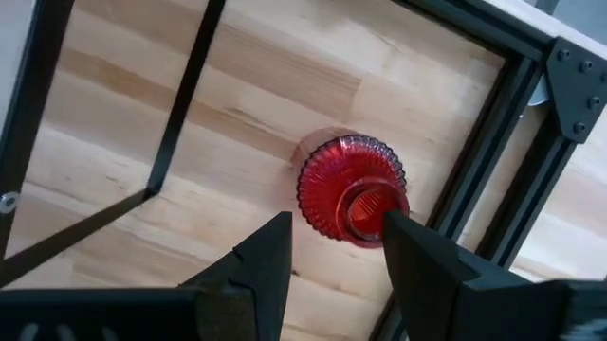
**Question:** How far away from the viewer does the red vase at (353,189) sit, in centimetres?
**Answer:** Around 12.5 cm

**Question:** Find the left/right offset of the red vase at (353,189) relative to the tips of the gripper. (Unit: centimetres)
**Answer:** Right: 0.7 cm

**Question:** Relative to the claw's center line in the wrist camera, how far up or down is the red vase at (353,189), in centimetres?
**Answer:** Up: 0.5 cm

